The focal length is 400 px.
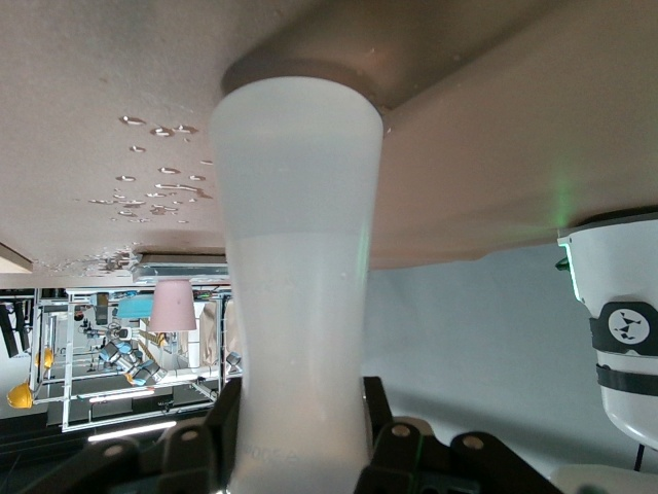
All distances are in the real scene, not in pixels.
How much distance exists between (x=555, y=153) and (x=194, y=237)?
0.40 meters

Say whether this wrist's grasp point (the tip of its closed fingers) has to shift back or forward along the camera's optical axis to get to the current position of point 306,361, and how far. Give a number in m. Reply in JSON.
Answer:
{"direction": "back", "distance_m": 0.031}

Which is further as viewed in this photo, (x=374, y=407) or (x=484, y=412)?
(x=484, y=412)

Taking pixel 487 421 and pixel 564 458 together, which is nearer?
pixel 564 458

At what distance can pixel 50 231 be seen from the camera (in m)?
0.42

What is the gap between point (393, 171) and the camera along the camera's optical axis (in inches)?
10.29

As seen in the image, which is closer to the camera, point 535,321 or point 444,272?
point 535,321

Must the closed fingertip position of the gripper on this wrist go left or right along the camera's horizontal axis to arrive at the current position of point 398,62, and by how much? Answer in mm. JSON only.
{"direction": "right", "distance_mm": 34}

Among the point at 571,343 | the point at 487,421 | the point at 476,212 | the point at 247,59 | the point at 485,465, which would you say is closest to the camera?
the point at 485,465

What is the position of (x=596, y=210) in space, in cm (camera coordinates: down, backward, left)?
(-4.0, -41.8, -28.1)

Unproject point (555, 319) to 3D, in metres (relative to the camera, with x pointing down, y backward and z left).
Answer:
(0.234, -1.304, -0.740)

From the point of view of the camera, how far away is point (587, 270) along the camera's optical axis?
45.6 centimetres

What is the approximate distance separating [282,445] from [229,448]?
0.058ft

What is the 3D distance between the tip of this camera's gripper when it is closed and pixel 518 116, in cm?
15.7

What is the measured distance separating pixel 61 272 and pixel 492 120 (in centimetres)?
104.9

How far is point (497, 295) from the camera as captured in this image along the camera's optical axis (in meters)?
1.50

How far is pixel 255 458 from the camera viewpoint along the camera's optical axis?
0.13m

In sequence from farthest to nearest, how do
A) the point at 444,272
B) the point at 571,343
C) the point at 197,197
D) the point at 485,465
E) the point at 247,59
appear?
the point at 444,272, the point at 571,343, the point at 197,197, the point at 247,59, the point at 485,465

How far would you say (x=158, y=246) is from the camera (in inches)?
22.30

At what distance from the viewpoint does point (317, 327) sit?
134 mm

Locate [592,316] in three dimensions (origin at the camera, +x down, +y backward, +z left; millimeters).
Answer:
(78, -456, -302)

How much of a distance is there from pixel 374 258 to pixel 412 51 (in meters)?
0.70

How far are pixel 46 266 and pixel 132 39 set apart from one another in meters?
0.85

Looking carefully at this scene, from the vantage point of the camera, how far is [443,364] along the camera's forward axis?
5.637 feet

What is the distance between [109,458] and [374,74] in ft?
0.48

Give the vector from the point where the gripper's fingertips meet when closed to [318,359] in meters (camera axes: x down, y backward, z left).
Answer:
(-0.022, 0.030, -0.006)

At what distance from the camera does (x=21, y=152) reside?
0.20 metres
